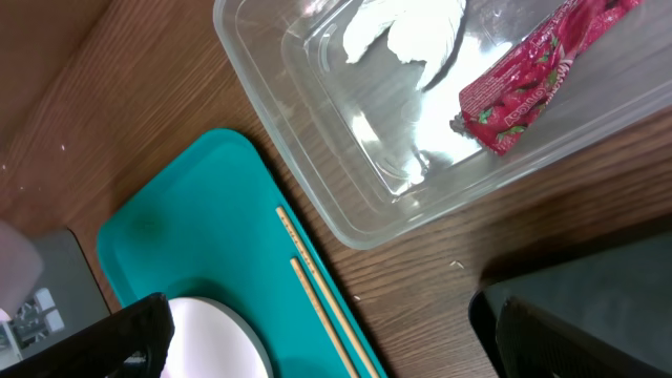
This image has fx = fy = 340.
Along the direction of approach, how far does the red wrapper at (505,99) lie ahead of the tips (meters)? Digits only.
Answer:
0.15
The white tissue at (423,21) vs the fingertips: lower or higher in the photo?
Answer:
higher
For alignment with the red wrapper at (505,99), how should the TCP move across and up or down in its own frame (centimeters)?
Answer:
11 to the right / 3 up
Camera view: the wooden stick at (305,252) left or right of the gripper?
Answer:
left
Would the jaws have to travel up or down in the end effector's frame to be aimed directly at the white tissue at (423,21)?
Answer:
up
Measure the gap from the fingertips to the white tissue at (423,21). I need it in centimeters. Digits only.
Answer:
22
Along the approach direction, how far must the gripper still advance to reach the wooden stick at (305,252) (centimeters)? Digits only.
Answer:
20
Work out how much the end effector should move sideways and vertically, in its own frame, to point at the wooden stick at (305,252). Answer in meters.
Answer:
0.03 to the left / 0.12 down
